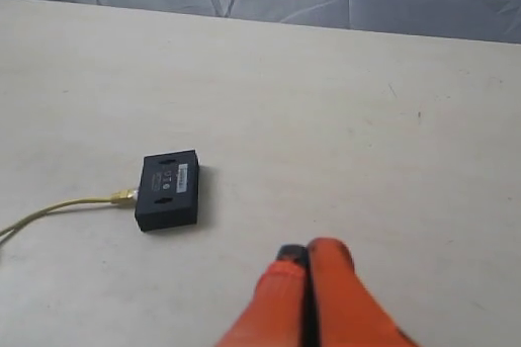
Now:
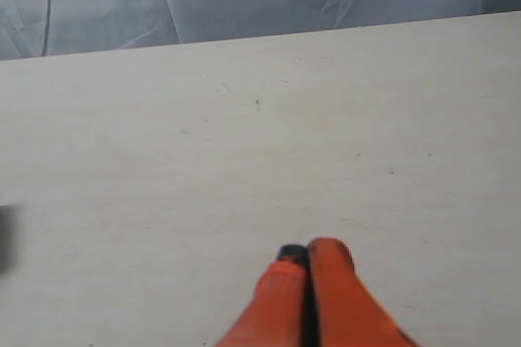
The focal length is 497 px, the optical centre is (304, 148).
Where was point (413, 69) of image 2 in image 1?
out of view
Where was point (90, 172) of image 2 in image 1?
[271, 152]
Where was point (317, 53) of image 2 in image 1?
[485, 70]
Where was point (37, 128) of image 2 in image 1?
[230, 96]
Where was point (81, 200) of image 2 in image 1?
[263, 178]
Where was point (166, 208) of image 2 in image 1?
[330, 206]
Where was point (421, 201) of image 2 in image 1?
out of view
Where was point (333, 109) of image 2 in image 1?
[491, 141]
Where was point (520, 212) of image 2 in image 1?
out of view
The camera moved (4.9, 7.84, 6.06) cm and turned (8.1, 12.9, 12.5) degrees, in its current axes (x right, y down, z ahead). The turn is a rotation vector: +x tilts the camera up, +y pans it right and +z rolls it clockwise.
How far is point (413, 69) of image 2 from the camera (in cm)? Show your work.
Same point in image 1: out of view, so can't triangulate
Estimated depth ≈ 54.5 cm
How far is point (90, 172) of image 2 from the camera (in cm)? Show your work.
Same point in image 1: (271, 152)
Lens distortion: small
Corrected for the turn = (271, 152) rotated by (-8.1, -12.9, -12.5) degrees = (164, 244)
Parallax in x = 164 - 90 = 74 px
Pixels from centre = 164 - 304 = -140 px
Depth = (focal length × move right - pixels from centre × move ahead) / parallax = (497 × 4.9 - (-140) × 6.06) / 74 = (2435.3 - (-848.4)) / 74 = 3283.7 / 74 = 44.4 cm
